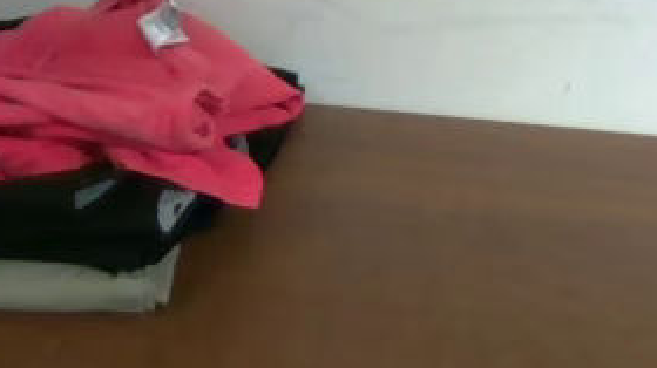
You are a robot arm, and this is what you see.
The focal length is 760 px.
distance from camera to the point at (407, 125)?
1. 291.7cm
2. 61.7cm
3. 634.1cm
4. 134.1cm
2. 61.7cm
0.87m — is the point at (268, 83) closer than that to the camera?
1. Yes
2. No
1. Yes
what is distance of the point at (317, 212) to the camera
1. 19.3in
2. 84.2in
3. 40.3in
1. 19.3in
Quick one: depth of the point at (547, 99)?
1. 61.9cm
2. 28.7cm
1. 61.9cm
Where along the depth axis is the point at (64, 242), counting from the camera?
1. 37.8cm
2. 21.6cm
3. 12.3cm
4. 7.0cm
1. 37.8cm
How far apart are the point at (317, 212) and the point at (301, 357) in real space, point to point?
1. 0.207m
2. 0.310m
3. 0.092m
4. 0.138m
4. 0.138m
